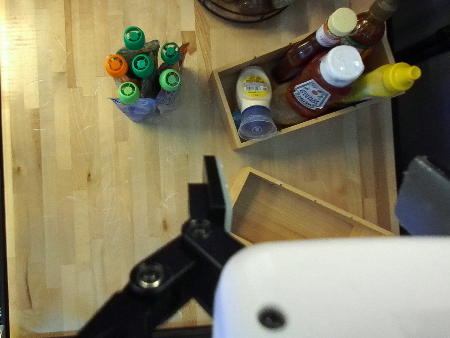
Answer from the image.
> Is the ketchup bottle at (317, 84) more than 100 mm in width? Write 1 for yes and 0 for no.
0
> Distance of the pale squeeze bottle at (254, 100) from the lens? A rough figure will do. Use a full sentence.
The pale squeeze bottle at (254, 100) appears at a camera distance of 554 mm.
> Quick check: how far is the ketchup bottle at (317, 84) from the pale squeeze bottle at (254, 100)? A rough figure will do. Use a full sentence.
The distance of the ketchup bottle at (317, 84) from the pale squeeze bottle at (254, 100) is about 101 mm.
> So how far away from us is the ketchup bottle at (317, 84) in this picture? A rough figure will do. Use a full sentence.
The range from the camera to the ketchup bottle at (317, 84) is 494 mm.
